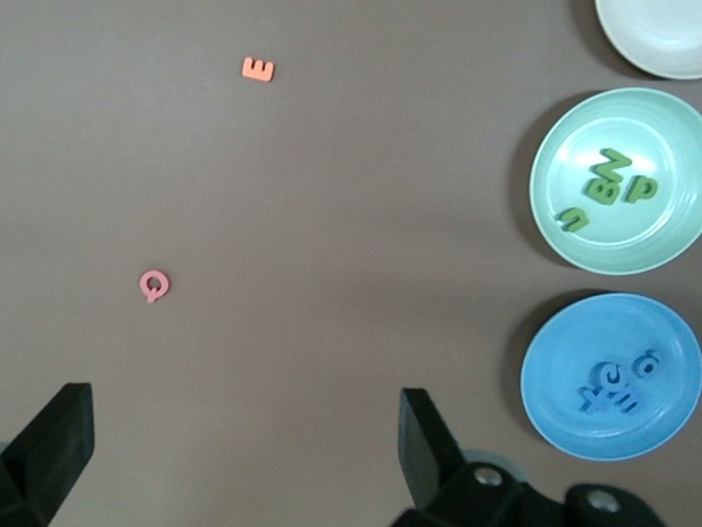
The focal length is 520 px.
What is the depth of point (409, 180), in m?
0.579
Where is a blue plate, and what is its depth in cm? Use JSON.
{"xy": [612, 374], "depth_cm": 59.0}
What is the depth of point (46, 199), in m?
0.599
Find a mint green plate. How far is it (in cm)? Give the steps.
Pixel: (617, 179)
Edge pixels: (617, 89), (617, 274)
Apparent size = 274 - 89 = 185 px
Physical size ≈ 19.9 cm
Depth = focal length * physical size / apparent size = 520 * 19.9 / 185 = 55.9 cm
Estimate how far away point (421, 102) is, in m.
0.567
